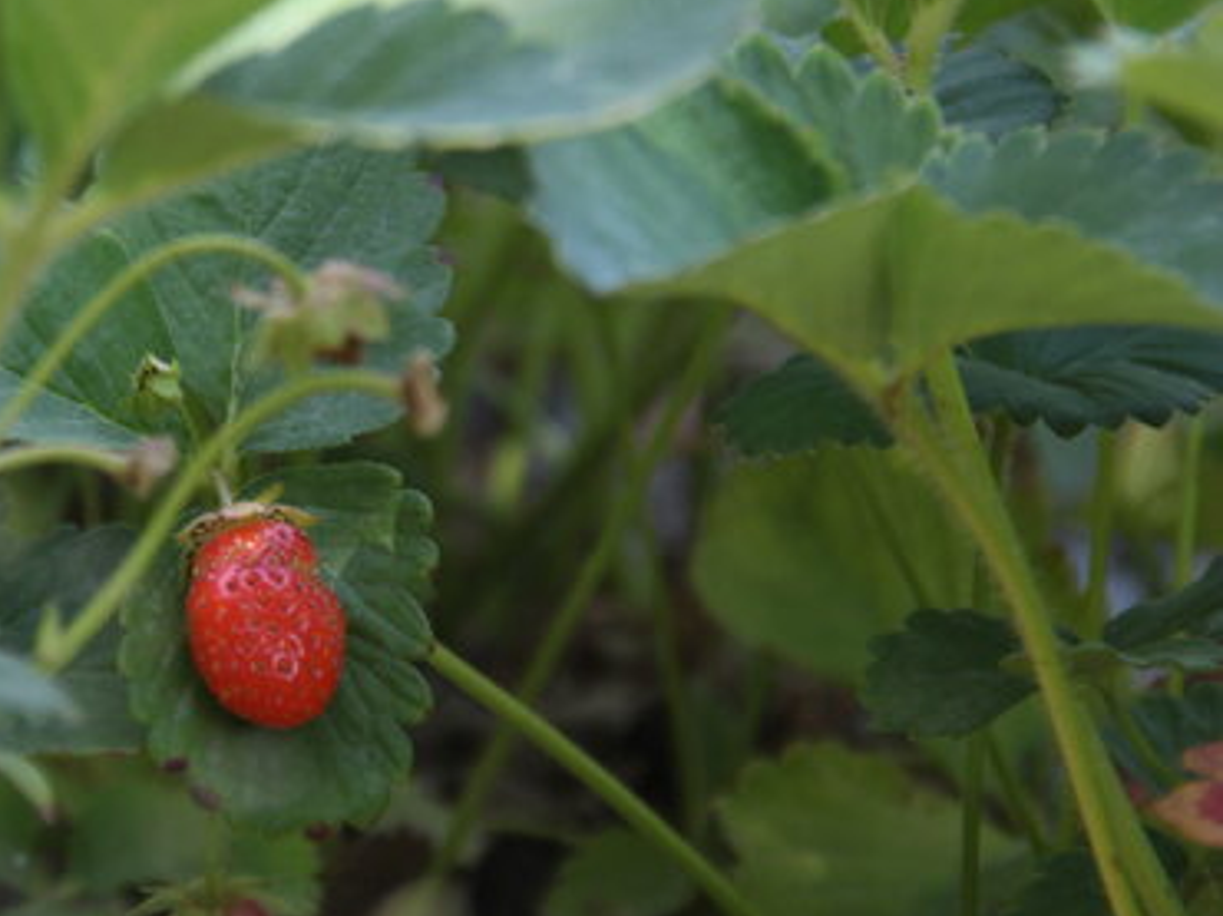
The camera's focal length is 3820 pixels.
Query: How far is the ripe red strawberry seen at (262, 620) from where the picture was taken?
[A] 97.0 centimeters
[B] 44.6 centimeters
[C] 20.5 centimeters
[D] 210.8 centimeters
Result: [B] 44.6 centimeters
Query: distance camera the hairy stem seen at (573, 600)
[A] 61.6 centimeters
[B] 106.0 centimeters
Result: [A] 61.6 centimeters
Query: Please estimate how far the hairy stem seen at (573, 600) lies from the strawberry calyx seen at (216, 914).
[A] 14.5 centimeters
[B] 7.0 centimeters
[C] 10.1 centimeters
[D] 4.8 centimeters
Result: [A] 14.5 centimeters
